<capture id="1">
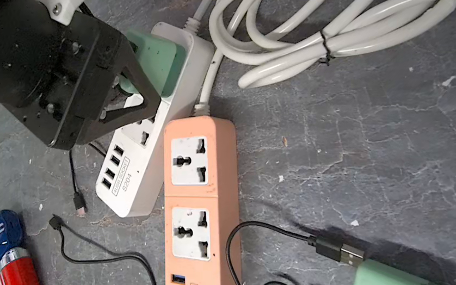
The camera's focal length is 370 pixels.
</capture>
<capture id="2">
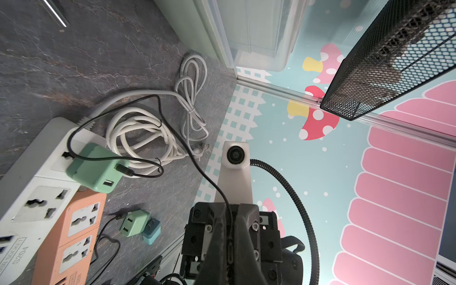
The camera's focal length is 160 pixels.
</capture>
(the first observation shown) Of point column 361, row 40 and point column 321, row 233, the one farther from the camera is point column 321, row 233.
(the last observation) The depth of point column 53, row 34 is 15.6 cm.
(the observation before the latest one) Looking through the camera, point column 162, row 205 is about 32.6 cm away.
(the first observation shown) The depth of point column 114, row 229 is 35.4 cm.
